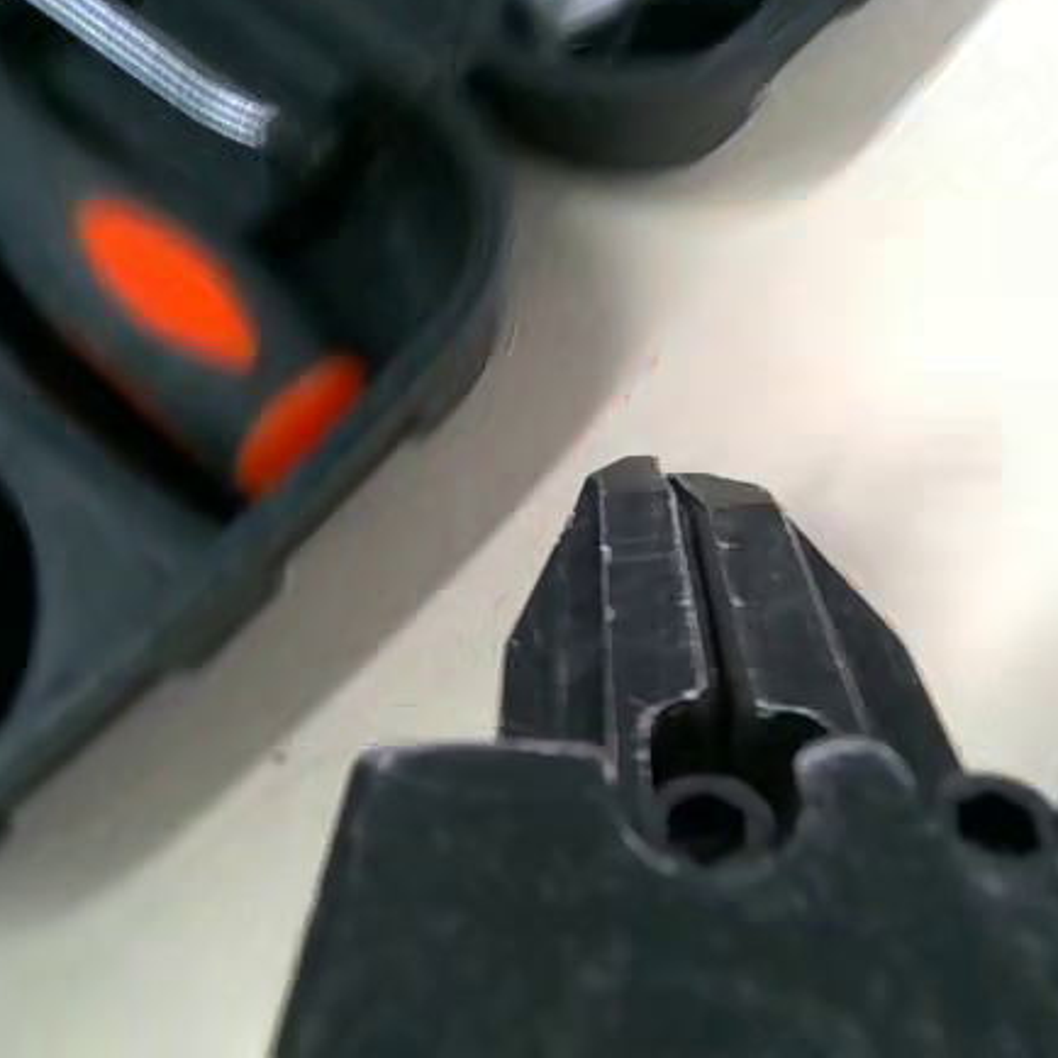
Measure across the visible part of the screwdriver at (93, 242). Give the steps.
True span ≈ 2.2 cm
Edge pixels: (36, 308), (137, 193)
Apparent span = √((137 − 36)² + (308 − 193)²) = 153 px
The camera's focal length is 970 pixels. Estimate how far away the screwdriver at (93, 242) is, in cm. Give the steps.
Distance = focal length × true span / apparent span = 970 × 2.2 / 153 = 13.9 cm
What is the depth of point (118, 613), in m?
0.125
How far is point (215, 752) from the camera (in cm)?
13.9
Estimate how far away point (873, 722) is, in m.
0.067
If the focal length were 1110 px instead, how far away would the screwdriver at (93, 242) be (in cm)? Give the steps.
Distance = focal length × true span / apparent span = 1110 × 2.2 / 153 = 16.0 cm
